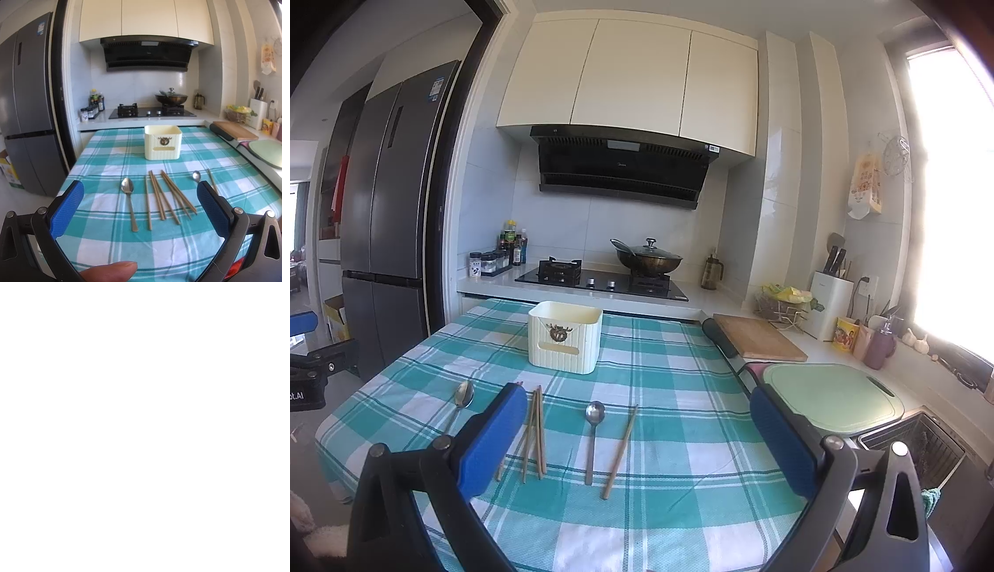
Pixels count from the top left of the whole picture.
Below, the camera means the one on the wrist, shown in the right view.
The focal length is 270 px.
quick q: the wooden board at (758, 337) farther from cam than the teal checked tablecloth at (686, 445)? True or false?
true
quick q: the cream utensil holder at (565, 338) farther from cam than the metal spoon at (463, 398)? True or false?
true
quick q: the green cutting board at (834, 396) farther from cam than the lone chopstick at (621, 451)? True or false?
true
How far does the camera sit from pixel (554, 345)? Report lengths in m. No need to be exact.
The camera is 0.58 m from pixel (554, 345).
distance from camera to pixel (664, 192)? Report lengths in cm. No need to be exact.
Close to 136 cm.
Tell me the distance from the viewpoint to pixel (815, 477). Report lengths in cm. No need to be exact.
I'd say 6 cm.
